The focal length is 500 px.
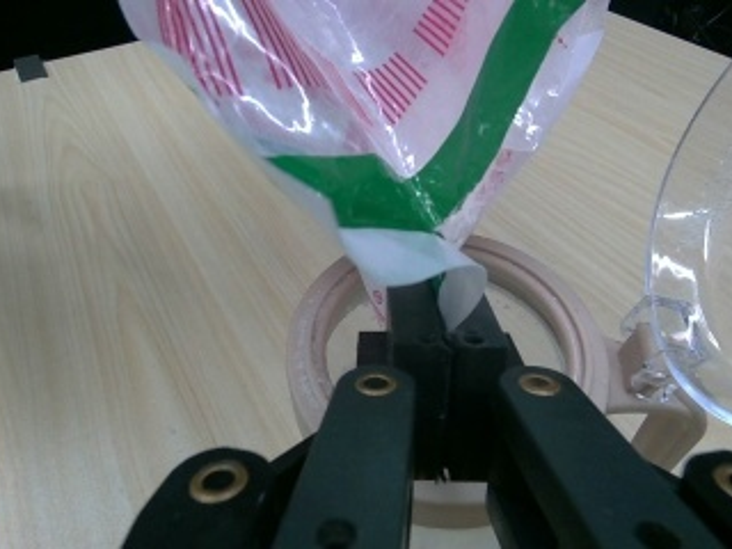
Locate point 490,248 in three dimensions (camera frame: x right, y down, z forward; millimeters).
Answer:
(35, -7, 138)

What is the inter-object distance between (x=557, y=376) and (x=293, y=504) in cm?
4.4

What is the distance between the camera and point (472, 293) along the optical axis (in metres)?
0.091

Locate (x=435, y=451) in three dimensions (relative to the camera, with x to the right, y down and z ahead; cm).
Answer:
(1.2, 2.9, 8.2)

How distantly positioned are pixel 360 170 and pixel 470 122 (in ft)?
0.080

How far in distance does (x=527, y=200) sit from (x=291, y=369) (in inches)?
9.01

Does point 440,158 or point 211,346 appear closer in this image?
point 440,158

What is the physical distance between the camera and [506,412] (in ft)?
0.234

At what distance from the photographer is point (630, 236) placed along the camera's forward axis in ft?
0.915

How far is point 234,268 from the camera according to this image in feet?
0.884

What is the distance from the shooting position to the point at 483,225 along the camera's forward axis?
0.288m

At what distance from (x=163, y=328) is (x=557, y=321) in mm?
188

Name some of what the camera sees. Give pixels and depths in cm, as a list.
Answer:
- bag [403,218]: 10.3 cm

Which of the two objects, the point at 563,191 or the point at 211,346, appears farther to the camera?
the point at 563,191

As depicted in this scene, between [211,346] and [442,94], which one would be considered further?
[211,346]

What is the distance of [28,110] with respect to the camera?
38.9 centimetres

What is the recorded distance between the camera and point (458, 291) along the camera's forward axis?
9.1 cm

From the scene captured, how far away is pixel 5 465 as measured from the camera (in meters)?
0.200
